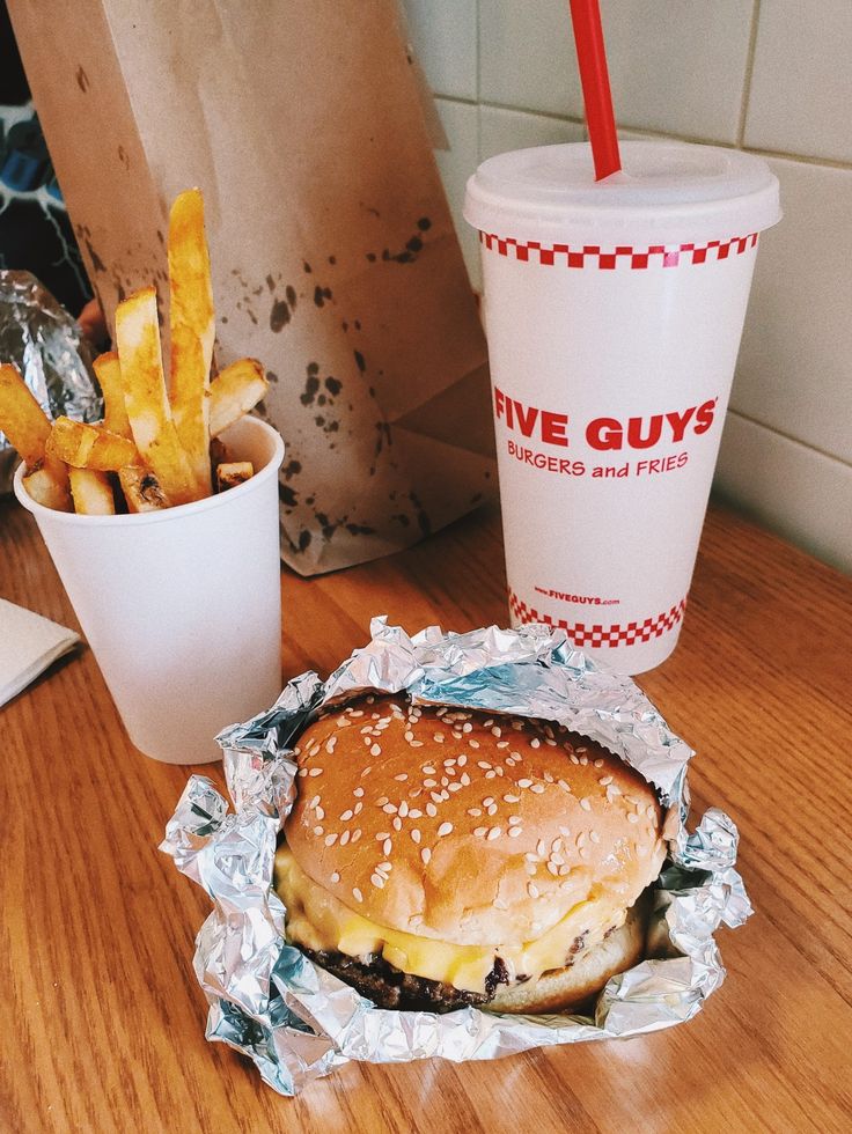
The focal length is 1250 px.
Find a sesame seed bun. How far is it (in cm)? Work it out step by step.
Pixel: (472, 832)
Edge pixels: (299, 787), (656, 874)
Size in pixels = √((656 − 299)² + (874 − 787)²) = 367 px
Physical size ≈ 10.3 cm
Distance = focal length × physical size ÷ size in pixels = 1250 × 10.3 ÷ 367 = 35.1 cm
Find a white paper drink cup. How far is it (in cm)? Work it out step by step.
Pixel: (612, 374)
Edge pixels: (599, 656), (626, 142)
Size in pixels = √((626 − 599)² + (656 − 142)²) = 515 px
Physical size ≈ 16.6 cm
Distance = focal length × physical size ÷ size in pixels = 1250 × 16.6 ÷ 515 = 40.3 cm
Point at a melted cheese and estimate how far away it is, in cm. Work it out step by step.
Pixel: (424, 952)
Edge pixels: (288, 918), (622, 921)
Size in pixels = √((622 − 288)² + (921 − 918)²) = 334 px
Physical size ≈ 9.0 cm
Distance = focal length × physical size ÷ size in pixels = 1250 × 9.0 ÷ 334 = 33.7 cm
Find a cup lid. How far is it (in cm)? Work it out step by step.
Pixel: (624, 197)
Edge pixels: (467, 197), (777, 192)
Size in pixels = √((777 − 467)² + (197 − 192)²) = 310 px
Physical size ≈ 9.5 cm
Distance = focal length × physical size ÷ size in pixels = 1250 × 9.5 ÷ 310 = 38.3 cm
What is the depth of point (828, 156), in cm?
44.9
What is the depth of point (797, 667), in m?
0.467
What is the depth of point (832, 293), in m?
0.471
